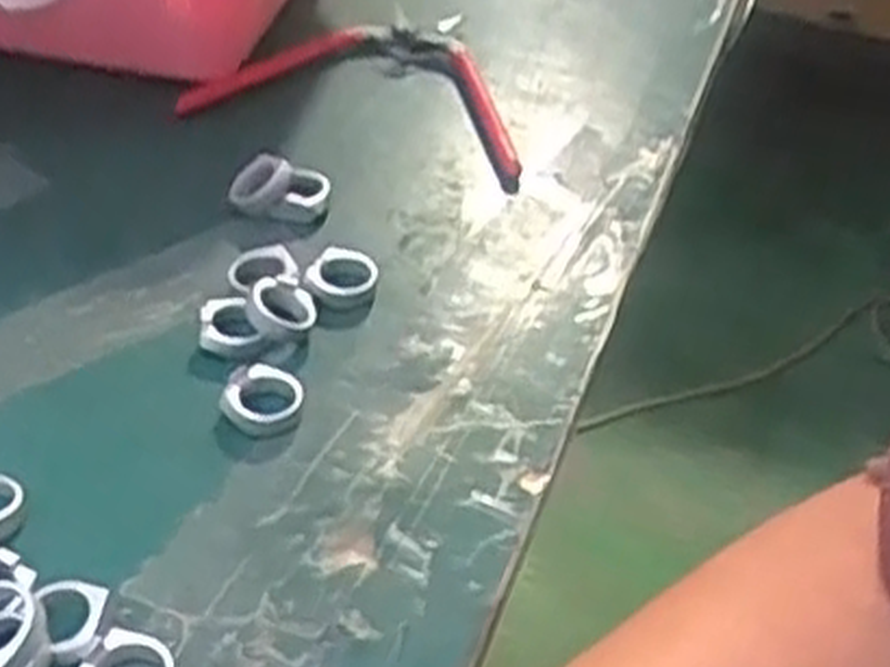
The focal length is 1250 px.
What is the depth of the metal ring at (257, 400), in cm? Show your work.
Edge pixels: (219, 400), (304, 400)
Physical span ≈ 2.9 cm
Span in the image = 304 − 219 = 85 px
Depth = focal length × physical span / span in the image = 1250 × 2.9 / 85 = 42.6 cm
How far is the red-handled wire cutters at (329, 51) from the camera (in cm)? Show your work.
Edge pixels: (180, 94), (522, 173)
Physical span ≈ 15.8 cm
Span in the image = √((522 − 180)² + (173 − 94)²) = 351 px
Depth = focal length × physical span / span in the image = 1250 × 15.8 / 351 = 56.3 cm
